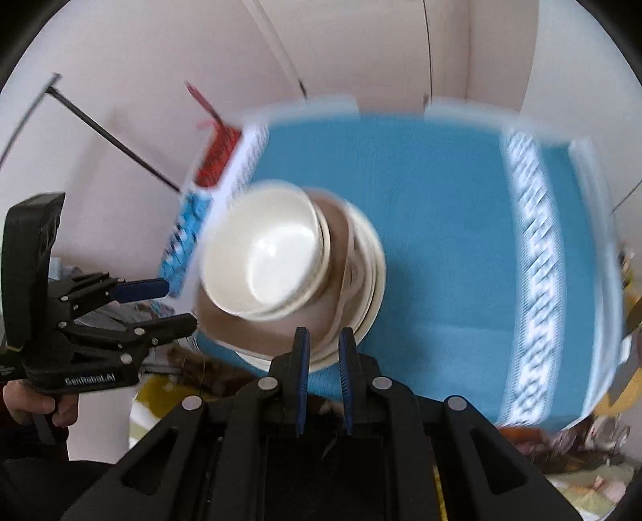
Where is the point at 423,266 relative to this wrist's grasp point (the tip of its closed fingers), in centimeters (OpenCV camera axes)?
(12.7, -4.7, 16.2)

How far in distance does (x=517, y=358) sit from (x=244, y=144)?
58.4 centimetres

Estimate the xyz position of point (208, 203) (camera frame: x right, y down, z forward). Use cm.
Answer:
(-21.2, -13.4, 41.4)

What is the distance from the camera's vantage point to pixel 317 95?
4.171ft

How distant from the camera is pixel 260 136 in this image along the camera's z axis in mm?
427

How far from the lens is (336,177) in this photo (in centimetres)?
36.5

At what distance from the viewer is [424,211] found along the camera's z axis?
31.1cm

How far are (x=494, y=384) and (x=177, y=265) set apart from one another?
20.71 inches

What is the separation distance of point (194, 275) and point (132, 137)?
0.614 meters

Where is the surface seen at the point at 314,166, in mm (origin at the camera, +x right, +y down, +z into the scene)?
(-11, -180, 383)

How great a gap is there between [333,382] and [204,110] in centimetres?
104.9

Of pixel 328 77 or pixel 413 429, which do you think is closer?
pixel 413 429

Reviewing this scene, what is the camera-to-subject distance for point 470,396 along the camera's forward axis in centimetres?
22.4

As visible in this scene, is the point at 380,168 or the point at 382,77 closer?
the point at 380,168

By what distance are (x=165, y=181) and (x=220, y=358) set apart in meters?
0.733

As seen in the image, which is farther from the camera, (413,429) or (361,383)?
(361,383)

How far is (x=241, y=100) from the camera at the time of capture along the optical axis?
2.981ft

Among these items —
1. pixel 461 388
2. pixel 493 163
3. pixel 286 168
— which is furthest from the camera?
pixel 286 168

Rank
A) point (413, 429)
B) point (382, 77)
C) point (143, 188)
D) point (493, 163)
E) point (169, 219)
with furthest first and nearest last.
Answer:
point (382, 77) > point (169, 219) > point (143, 188) > point (493, 163) > point (413, 429)

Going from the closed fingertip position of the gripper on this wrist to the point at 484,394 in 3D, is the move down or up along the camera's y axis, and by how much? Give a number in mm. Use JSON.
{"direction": "down", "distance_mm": 105}

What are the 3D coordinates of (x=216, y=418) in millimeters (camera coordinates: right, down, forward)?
(-34, 46, 64)

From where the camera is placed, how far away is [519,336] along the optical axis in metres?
0.225

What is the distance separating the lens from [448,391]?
234mm

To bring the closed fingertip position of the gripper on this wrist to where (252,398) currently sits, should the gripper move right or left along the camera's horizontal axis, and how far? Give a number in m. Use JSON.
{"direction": "left", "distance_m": 0.023}

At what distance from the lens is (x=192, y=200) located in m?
0.413

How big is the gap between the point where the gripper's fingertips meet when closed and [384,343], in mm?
169

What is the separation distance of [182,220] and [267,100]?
42.21 inches
